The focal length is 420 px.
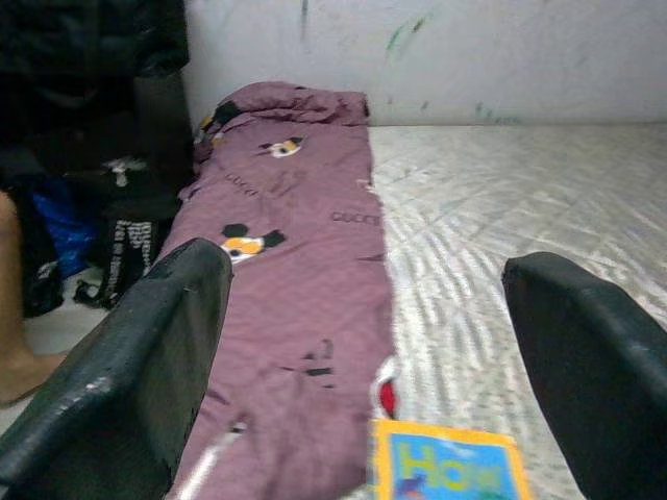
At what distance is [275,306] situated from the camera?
66.9 cm

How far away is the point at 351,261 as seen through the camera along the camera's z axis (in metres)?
0.763

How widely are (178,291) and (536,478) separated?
20.55 inches

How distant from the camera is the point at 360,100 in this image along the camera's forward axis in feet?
4.318

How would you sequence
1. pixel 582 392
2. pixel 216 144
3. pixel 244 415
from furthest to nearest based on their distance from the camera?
pixel 216 144 → pixel 244 415 → pixel 582 392

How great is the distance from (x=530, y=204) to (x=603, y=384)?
100.6 cm

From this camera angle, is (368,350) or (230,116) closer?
(368,350)

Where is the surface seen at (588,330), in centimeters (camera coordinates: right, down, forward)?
(4.2, 1.4, 7.0)

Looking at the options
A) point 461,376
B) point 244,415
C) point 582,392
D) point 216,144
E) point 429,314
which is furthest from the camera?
point 216,144

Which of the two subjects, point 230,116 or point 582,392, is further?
point 230,116

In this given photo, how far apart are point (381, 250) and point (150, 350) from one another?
29.52 inches

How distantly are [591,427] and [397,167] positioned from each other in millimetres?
1123

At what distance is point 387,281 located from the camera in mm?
720

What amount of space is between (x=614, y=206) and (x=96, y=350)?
3.729 feet

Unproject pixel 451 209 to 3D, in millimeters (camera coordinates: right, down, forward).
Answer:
(265, -77, 956)

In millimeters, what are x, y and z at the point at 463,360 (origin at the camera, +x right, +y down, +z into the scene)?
(181, 163, 594)

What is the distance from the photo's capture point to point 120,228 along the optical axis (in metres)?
1.132

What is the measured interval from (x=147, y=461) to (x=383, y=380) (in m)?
0.502

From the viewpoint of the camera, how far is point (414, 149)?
1.265 metres

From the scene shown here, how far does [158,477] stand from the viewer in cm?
6.8

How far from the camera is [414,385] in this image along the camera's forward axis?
22.02 inches

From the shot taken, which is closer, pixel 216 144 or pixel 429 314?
pixel 429 314

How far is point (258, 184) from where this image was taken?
1.008 metres
